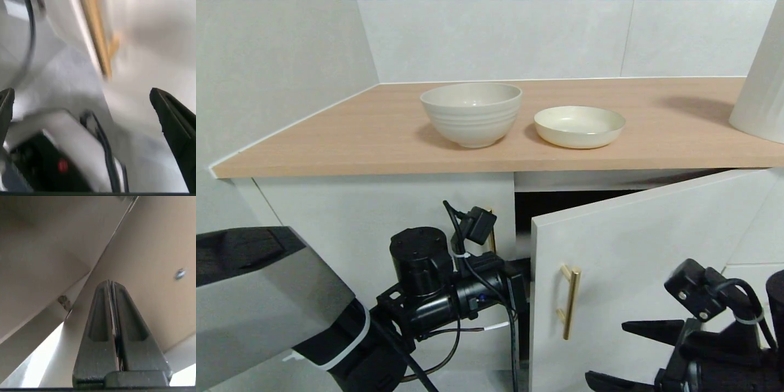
Say which is nearer to the lens: point x=6, y=72 or point x=24, y=82. point x=6, y=72
what depth is point x=10, y=139 at
(in centimeters) Digits only. 61.5
distance camera point x=35, y=70
(in centimeters) Digits only. 102.8
Measure how far point x=6, y=72 and point x=74, y=104 are from each other. (in centimeters) Digits only. 40.2
If I'm looking through this camera, how far away is point x=51, y=55, in centimeters? Digits only. 104.7
What's the spatial distance between point x=35, y=70 and point x=10, y=139, in centimeters? Digits only. 52.4
